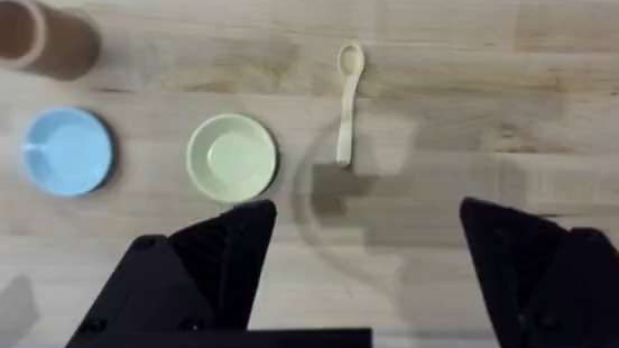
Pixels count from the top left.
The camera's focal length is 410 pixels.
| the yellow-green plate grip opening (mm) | 81 |
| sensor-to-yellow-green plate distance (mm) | 373 |
